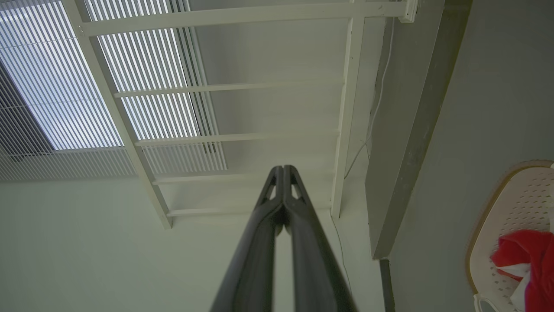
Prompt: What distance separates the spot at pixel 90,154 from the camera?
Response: The distance from the camera to the spot at pixel 90,154 comes out to 44.8 inches.

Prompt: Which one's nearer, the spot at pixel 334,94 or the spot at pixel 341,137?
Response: Of the two, the spot at pixel 334,94 and the spot at pixel 341,137, the one nearest the camera is the spot at pixel 341,137.

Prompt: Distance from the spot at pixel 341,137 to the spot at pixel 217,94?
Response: A string stretched from the spot at pixel 217,94 to the spot at pixel 341,137 would measure 22.2 inches.

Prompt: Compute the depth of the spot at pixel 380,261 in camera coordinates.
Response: From where the picture was taken, the spot at pixel 380,261 is about 39.9 inches away.

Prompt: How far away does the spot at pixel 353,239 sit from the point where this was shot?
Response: The estimated depth of the spot at pixel 353,239 from the camera is 40.6 inches.

